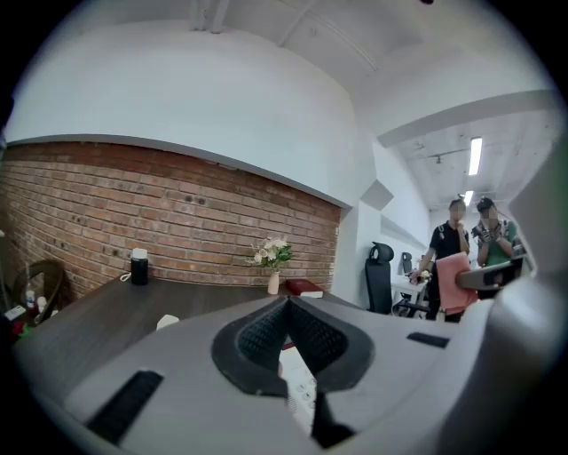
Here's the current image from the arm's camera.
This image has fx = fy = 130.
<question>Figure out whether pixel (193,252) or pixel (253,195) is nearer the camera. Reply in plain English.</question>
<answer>pixel (193,252)</answer>
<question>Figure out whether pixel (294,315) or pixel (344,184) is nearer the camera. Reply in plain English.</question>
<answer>pixel (294,315)</answer>
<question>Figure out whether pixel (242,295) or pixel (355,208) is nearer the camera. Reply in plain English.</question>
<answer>pixel (242,295)</answer>
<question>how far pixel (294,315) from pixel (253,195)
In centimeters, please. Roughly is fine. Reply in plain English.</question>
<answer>I get 78 cm.</answer>
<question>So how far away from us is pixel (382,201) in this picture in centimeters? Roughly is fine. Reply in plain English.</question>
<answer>The camera is 108 cm from pixel (382,201).</answer>
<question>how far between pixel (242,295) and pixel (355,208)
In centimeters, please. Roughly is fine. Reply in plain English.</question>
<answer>About 103 cm.</answer>
